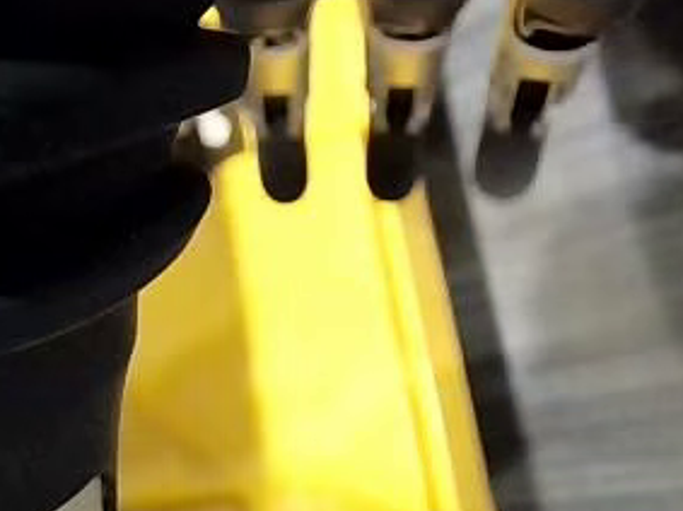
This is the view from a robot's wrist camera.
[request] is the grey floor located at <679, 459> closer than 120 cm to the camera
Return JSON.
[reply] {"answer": true}
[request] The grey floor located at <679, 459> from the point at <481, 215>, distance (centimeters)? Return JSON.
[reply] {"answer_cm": 24.1}
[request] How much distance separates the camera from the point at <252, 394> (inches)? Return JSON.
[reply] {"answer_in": 19.4}
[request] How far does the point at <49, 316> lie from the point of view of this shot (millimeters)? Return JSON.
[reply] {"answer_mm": 59}
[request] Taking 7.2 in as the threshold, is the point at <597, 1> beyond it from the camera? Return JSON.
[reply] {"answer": false}
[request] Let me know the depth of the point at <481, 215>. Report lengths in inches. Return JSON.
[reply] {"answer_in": 25.0}
